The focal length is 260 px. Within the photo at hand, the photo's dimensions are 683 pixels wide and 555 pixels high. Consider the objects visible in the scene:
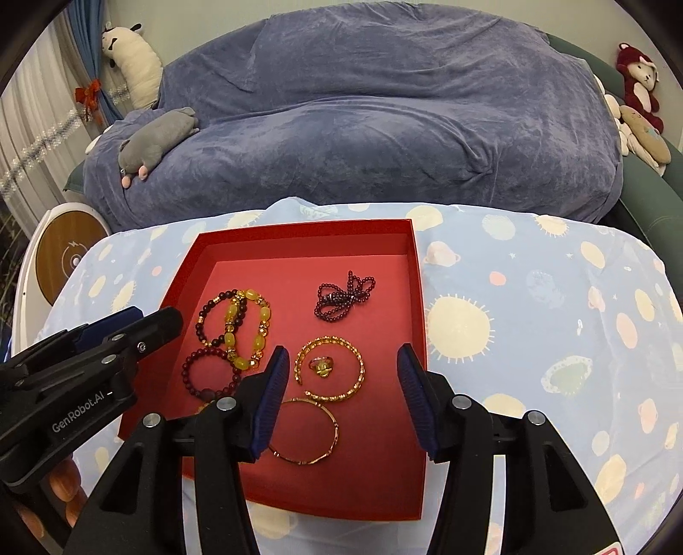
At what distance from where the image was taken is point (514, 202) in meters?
0.66

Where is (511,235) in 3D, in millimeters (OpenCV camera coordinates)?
(206, -64, 273)

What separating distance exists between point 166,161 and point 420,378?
1.12 m

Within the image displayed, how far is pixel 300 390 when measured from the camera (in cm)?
20.2

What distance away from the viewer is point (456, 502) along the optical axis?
1.58 inches

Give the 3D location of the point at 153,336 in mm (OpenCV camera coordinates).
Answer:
(-95, 24, 106)

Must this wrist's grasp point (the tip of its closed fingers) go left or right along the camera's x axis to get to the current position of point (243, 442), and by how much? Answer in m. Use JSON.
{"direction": "left", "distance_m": 0.030}

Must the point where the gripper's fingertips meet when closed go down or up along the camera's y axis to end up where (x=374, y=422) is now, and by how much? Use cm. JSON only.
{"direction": "down", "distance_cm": 6.4}

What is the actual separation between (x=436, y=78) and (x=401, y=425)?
3.562 ft

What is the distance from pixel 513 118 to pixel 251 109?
1052 mm

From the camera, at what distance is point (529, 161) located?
1.831ft

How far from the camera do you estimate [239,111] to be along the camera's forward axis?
960 millimetres

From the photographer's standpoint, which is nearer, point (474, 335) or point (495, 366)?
point (495, 366)

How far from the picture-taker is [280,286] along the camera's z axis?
27.1 centimetres

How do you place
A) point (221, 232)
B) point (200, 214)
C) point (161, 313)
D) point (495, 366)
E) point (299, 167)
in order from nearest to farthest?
point (161, 313)
point (495, 366)
point (221, 232)
point (299, 167)
point (200, 214)

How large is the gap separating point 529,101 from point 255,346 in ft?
3.65

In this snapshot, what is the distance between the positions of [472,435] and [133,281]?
1.479 ft

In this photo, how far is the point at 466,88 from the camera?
0.70 m

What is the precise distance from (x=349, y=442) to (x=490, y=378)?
0.12 meters

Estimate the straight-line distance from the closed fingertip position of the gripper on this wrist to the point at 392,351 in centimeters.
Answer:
9.3

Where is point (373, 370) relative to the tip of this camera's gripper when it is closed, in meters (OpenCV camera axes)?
(0.024, 0.030, 0.075)

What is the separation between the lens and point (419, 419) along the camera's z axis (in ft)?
0.27

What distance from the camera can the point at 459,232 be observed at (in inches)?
11.12

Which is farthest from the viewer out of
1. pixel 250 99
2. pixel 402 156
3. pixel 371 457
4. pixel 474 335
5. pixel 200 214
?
pixel 250 99

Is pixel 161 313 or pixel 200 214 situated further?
pixel 200 214

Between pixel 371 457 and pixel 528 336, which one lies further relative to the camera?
pixel 528 336

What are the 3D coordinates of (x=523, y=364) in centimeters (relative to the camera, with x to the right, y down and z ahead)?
(15.6, 6.6, 18.3)
